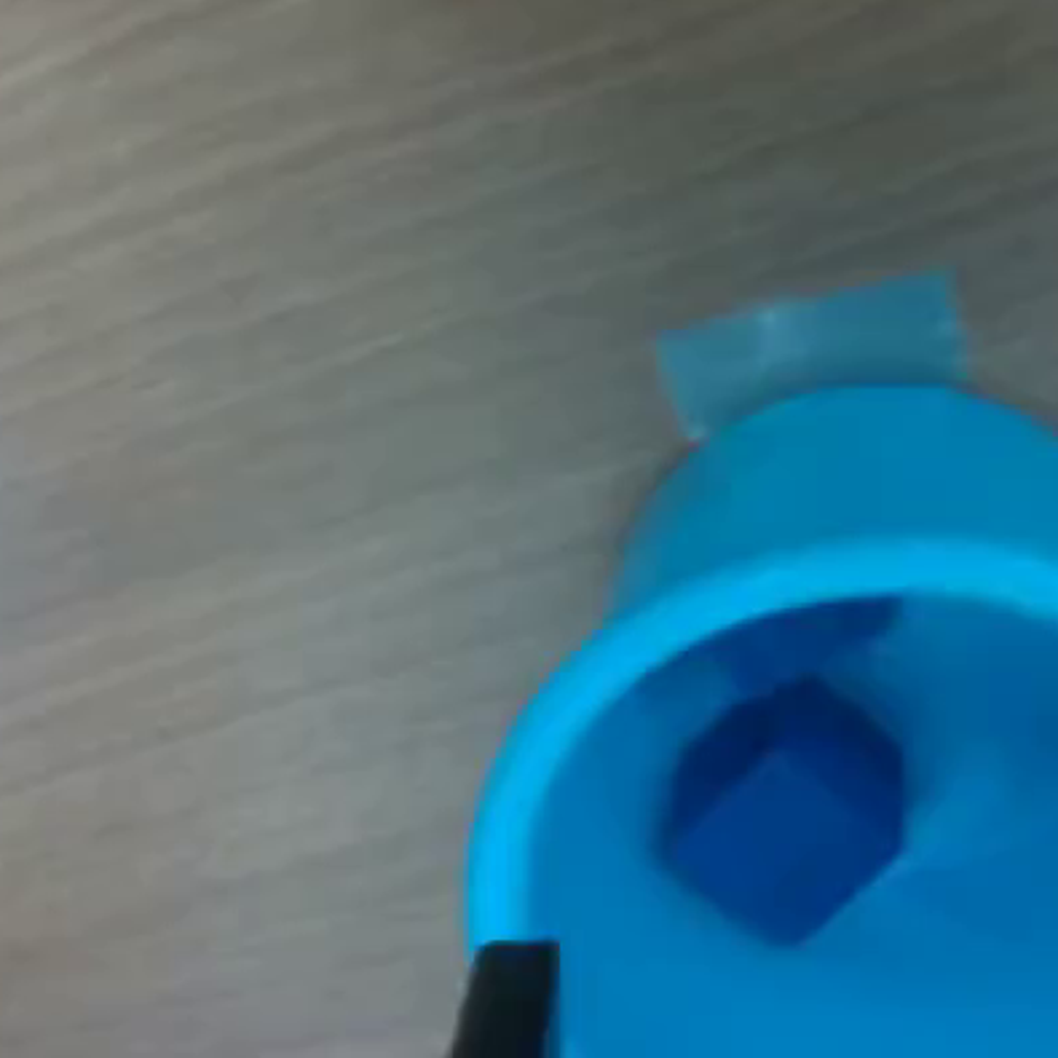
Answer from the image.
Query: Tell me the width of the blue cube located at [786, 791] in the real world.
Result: 3.7 cm.
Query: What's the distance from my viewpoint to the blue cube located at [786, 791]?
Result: 23.9 cm.
